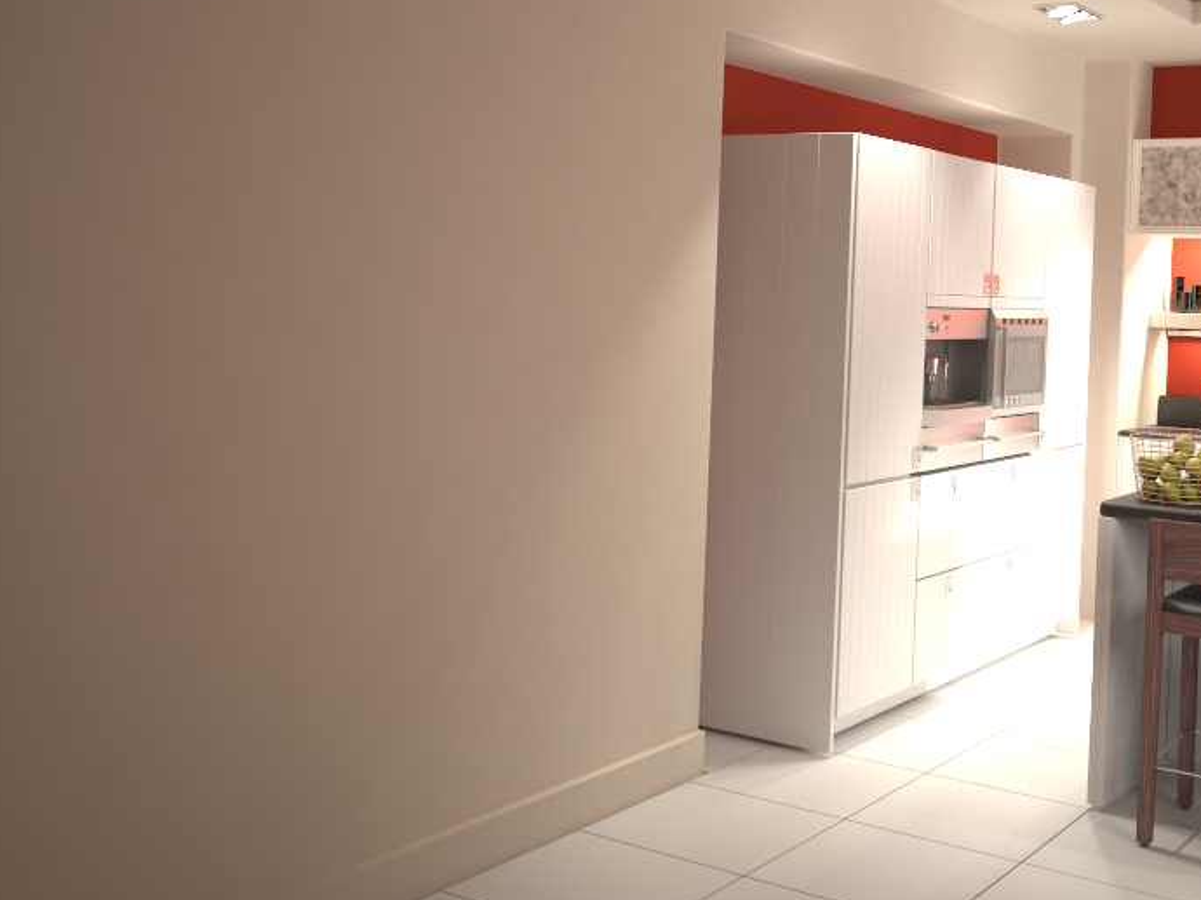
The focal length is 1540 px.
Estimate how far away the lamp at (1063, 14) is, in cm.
699.3
